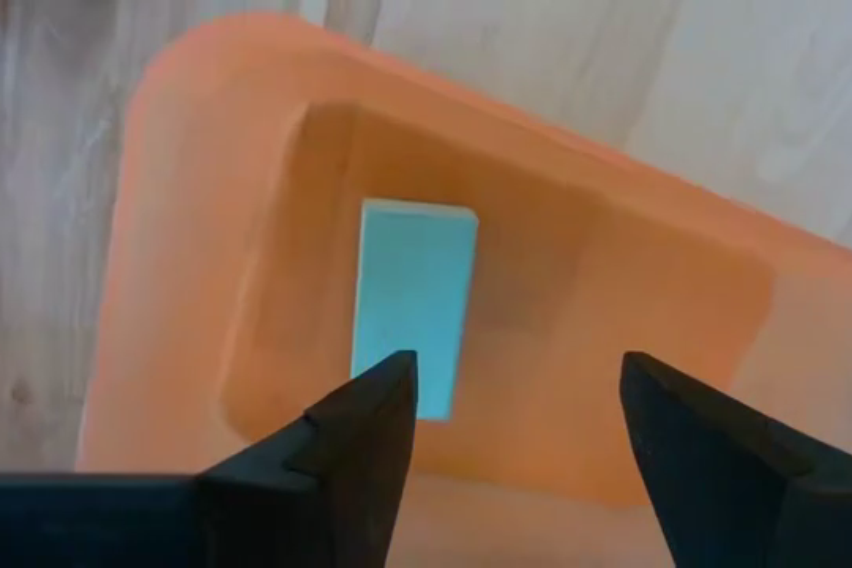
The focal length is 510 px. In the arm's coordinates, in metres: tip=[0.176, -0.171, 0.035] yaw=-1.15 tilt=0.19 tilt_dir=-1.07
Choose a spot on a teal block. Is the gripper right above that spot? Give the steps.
Teal block: at (418, 308)
Spot straight below the gripper: (482, 294)
Gap right in the picture ~ -0.021 m
Gap up in the picture ~ 0.004 m
Picture right, in the arm's axes = (cos(yaw), sin(yaw)) = (cos(-1.15), sin(-1.15)) = (0.408, -0.913)
Picture up, in the arm's axes = (-sin(yaw), cos(yaw)) = (0.913, 0.408)
Move = gap right * picture right + gap up * picture up = -0.021 * (0.408, -0.913) + 0.004 * (0.913, 0.408) = (-0.005, 0.021) m
New position = tip + move = (0.176, -0.171) + (-0.005, 0.021) = (0.171, -0.150) m
Length of the move = sqrt((-0.005)**2 + 0.021**2) = 0.022 m
Lined up (within 0.02 m)? 0.022 >= 0.02, so no
